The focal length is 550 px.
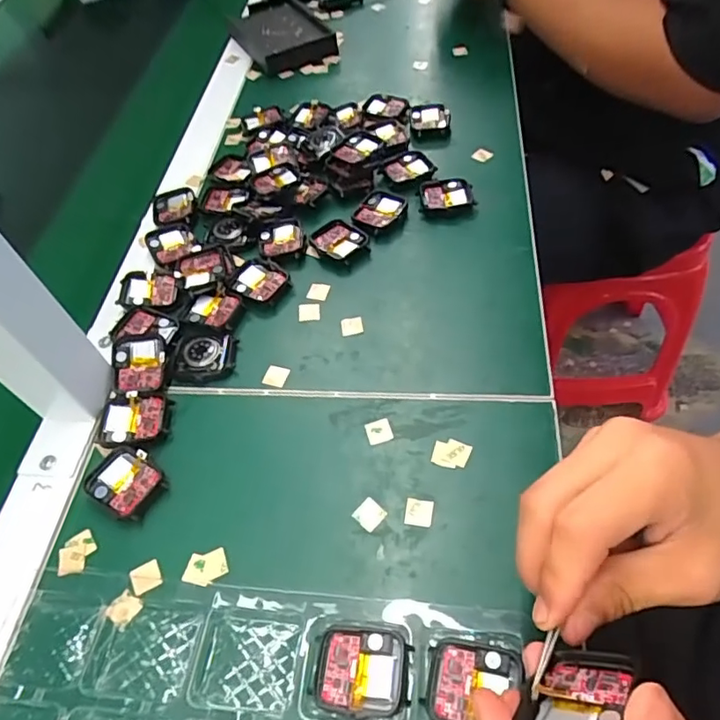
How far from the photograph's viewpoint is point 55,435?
0.370 meters

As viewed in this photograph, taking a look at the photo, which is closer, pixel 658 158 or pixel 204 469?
pixel 204 469

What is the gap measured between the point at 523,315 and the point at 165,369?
26.0cm

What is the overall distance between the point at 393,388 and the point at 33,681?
10.00 inches

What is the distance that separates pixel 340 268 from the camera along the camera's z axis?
1.438 ft

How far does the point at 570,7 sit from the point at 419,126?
197 millimetres

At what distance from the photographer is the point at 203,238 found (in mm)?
473

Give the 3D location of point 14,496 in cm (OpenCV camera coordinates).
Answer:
(-21.8, 8.6, 35.4)

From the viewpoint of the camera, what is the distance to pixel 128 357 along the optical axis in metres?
0.392

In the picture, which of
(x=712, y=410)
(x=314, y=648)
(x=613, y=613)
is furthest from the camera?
(x=712, y=410)

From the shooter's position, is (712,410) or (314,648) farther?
(712,410)

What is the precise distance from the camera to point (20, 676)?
11.31 inches

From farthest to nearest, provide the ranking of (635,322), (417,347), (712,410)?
(635,322) > (712,410) > (417,347)

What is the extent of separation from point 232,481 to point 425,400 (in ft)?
0.435

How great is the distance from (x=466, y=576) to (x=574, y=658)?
0.308 ft

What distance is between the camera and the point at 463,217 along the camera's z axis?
0.469 metres

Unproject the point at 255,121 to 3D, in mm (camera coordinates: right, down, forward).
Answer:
(-105, -239, 563)

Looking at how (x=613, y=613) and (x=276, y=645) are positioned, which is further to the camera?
(x=276, y=645)

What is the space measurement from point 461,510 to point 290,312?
0.196 m

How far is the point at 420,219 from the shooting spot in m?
0.472

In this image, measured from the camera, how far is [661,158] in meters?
0.682

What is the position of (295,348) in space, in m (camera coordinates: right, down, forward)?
(-0.046, -0.009, 0.400)

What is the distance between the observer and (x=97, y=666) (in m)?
0.288
